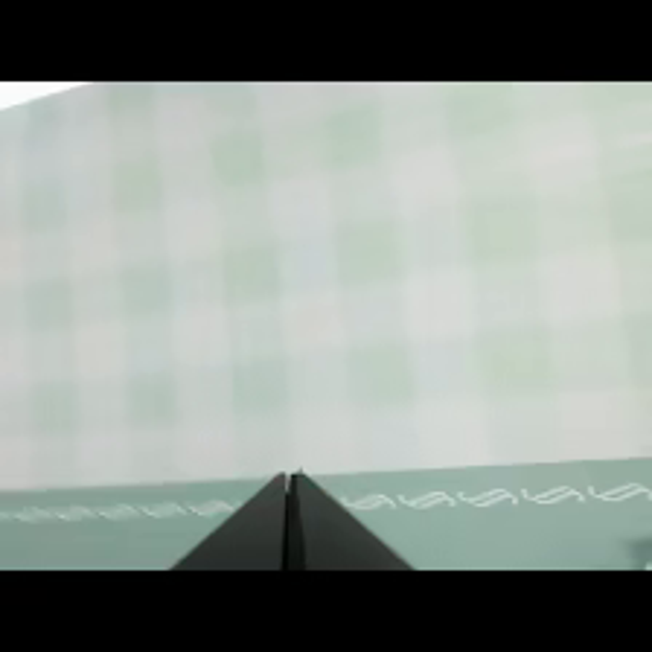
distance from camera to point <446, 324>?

412 mm.

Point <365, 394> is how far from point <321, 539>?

283 mm.

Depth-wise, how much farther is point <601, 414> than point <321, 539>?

241 mm.

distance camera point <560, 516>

391 mm.

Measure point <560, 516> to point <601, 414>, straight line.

64 mm.

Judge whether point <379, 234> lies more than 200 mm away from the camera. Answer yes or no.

Yes.

